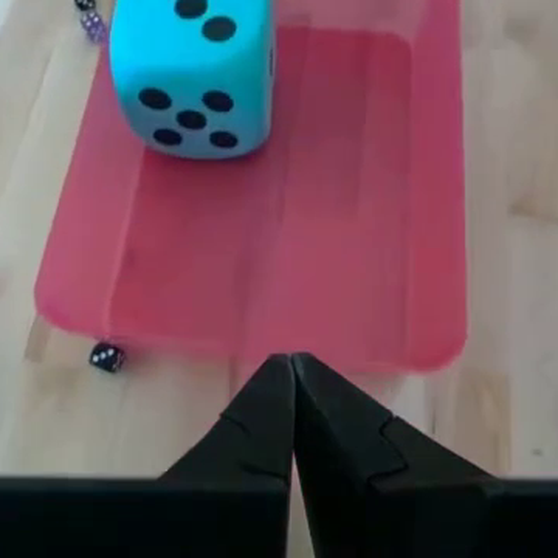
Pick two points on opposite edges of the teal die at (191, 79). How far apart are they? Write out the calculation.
True span ≈ 8.0 cm
Edges: (113, 79), (272, 79)
Apparent span = 272 - 113 = 159 px
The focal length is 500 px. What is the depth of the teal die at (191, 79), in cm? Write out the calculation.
Distance = focal length * true span / apparent span = 500 * 8.0 / 159 = 25.2 cm
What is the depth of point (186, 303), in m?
0.284
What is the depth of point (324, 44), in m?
0.338
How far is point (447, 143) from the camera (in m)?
0.308
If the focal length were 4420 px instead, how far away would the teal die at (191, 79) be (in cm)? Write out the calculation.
Distance = focal length * true span / apparent span = 4420 * 8.0 / 159 = 222.4 cm
